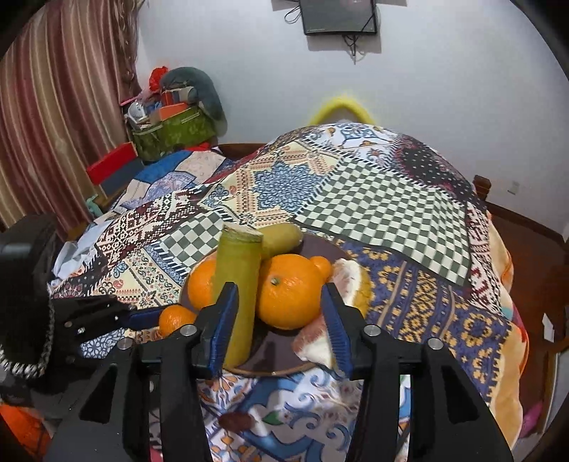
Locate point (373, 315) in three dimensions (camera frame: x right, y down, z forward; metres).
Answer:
(0.091, 0.075, 0.184)

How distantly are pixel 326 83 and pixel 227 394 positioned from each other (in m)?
1.373

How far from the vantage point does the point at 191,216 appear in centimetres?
33.9

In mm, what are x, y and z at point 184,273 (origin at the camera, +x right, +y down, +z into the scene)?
(-118, 47, 259)

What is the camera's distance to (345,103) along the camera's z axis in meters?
1.054

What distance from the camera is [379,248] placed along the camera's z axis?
0.821 feet

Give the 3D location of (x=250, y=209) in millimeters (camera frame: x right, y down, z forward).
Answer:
(-44, -42, 345)

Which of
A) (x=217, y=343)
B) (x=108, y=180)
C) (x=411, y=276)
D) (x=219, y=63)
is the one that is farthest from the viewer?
(x=219, y=63)

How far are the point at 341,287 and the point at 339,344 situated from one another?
10.1cm

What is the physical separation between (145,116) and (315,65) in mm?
1302

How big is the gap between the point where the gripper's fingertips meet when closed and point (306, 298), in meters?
0.043

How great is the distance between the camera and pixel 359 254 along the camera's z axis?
0.252 meters

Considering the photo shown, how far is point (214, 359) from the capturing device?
67mm

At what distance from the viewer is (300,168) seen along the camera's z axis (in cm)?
40.8

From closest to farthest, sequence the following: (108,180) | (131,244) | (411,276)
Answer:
1. (411,276)
2. (131,244)
3. (108,180)

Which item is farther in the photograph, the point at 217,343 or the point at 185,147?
the point at 185,147

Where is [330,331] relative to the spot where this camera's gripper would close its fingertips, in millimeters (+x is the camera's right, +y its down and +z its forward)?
(24, 9, -33)

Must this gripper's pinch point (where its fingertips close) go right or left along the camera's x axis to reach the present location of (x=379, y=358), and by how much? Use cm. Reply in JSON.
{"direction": "right", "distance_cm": 3.3}

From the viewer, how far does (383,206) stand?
0.313 m

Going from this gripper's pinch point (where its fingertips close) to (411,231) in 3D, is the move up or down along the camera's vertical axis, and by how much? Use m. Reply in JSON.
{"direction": "up", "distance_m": 0.042}

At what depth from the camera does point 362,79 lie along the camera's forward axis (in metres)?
0.914

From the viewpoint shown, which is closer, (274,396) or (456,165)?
(274,396)

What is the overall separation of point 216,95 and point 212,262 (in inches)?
60.96

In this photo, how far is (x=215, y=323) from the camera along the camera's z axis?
0.082 m

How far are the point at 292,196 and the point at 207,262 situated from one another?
0.668 feet

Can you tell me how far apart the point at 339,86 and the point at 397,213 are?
1.092 metres

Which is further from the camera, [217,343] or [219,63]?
[219,63]
